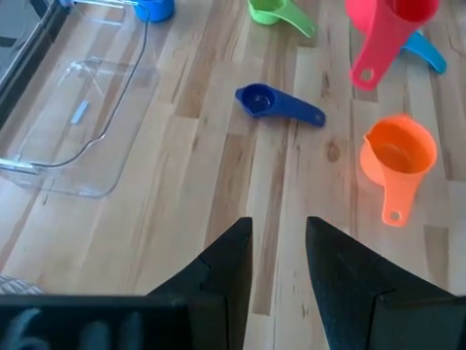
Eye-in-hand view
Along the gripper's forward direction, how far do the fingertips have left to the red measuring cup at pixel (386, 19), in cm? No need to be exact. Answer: 19 centimetres.
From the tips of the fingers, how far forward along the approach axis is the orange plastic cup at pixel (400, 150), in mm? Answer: 328 millimetres.
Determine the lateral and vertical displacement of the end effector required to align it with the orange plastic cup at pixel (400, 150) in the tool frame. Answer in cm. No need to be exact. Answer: 19 centimetres to the right; 6 centimetres down.
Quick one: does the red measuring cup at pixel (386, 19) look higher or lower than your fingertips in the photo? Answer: Higher.
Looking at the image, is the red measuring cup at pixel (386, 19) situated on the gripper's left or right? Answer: Right.
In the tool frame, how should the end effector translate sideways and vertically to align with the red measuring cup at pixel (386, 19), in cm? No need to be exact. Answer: 10 centimetres to the right; 9 centimetres up.
